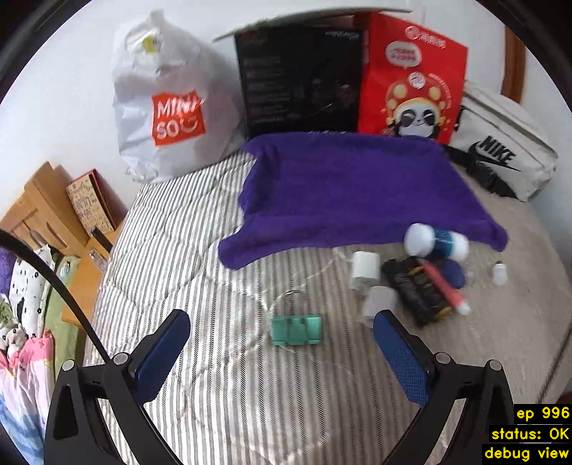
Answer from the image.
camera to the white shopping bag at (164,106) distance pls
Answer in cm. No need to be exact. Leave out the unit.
24

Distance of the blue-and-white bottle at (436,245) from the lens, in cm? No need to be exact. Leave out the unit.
19

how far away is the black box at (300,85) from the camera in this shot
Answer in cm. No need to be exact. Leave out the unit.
29

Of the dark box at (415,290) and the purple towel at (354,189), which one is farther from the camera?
purple towel

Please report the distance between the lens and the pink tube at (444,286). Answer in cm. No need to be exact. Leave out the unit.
18

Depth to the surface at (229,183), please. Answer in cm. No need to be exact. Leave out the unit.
33

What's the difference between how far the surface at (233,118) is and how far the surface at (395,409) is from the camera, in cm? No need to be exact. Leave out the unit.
20

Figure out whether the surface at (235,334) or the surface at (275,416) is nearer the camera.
surface at (275,416)

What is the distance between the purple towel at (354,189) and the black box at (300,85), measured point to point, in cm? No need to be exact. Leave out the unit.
20

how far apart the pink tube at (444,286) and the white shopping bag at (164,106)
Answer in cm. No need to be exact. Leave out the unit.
43

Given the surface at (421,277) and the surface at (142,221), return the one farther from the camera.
surface at (142,221)

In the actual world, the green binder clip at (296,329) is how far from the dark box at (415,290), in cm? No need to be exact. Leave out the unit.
12

